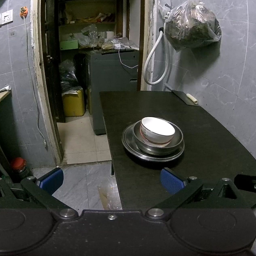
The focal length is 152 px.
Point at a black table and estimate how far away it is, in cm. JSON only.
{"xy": [211, 135], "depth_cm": 44.9}
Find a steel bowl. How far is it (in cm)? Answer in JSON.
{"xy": [176, 135], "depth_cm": 35.5}
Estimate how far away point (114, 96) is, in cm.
67.7
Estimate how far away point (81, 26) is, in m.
1.661
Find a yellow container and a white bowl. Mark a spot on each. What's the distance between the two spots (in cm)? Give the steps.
Yellow container: pixel (72, 102), depth ≈ 181.0 cm
White bowl: pixel (156, 132), depth ≈ 32.8 cm
Difference in the image plane ≈ 69.9 cm
Depth difference = 181.0 - 32.8 = 148.2 cm
Total distance = √(difference in the image plane² + depth difference²) = √(69.9² + 148.2²) = 163.9 cm
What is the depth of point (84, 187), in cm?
111.8
